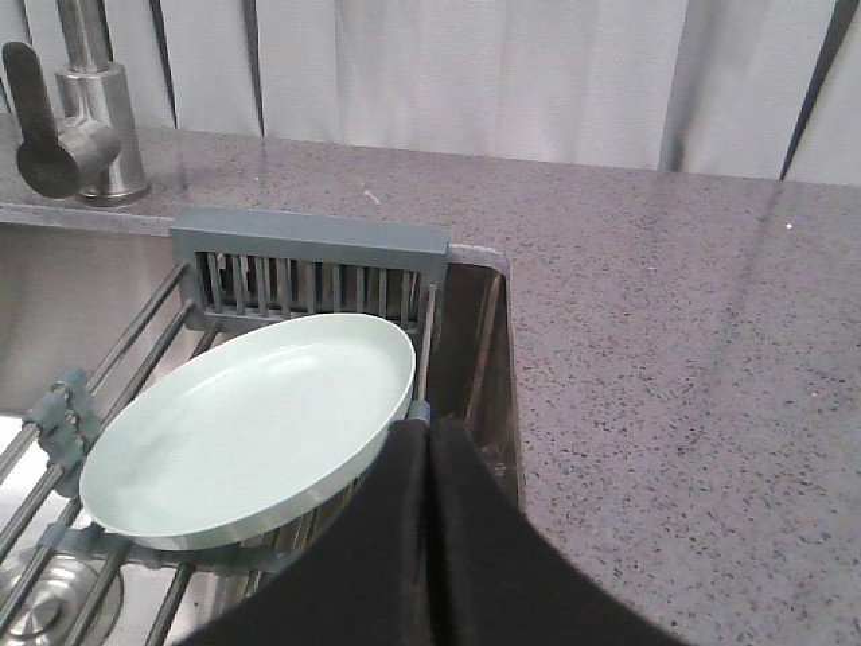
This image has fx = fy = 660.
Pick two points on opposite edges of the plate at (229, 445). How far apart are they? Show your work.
Physical size ≈ 17.5 cm
Edge pixels: (91, 515), (413, 353)
Apparent size = sqrt((413 - 91)^2 + (515 - 353)^2) = 360 px
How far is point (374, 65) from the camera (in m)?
0.602
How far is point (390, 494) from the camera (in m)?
0.087
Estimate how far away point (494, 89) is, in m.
0.601
